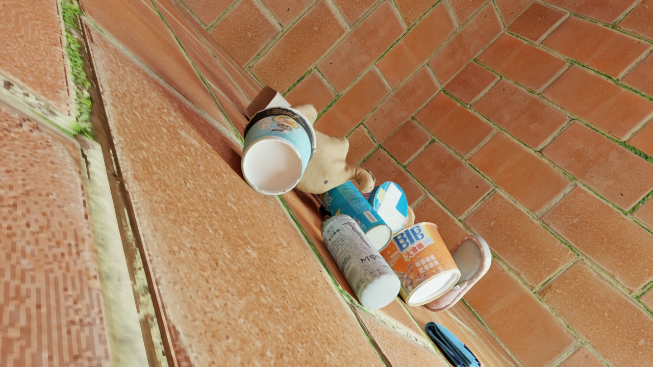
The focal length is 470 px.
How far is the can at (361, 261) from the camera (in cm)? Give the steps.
Opposite edges: (334, 216), (388, 305)
True size ≈ 14.4 cm
Size in the image = √((388 − 334)² + (305 − 216)²) = 104 px
Distance from the camera = focal length × true size ÷ size in the image = 470 × 14.4 ÷ 104 = 65.1 cm
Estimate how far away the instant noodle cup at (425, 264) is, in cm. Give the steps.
Opposite edges: (402, 229), (437, 298)
True size ≈ 15.6 cm
Size in the image = √((437 − 402)² + (298 − 229)²) = 77 px
Distance from the camera = focal length × true size ÷ size in the image = 470 × 15.6 ÷ 77 = 95.2 cm
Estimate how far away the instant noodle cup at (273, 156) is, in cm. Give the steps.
Opposite edges: (278, 106), (278, 195)
True size ≈ 12.1 cm
Size in the image = 195 − 106 = 89 px
Distance from the camera = focal length × true size ÷ size in the image = 470 × 12.1 ÷ 89 = 63.9 cm
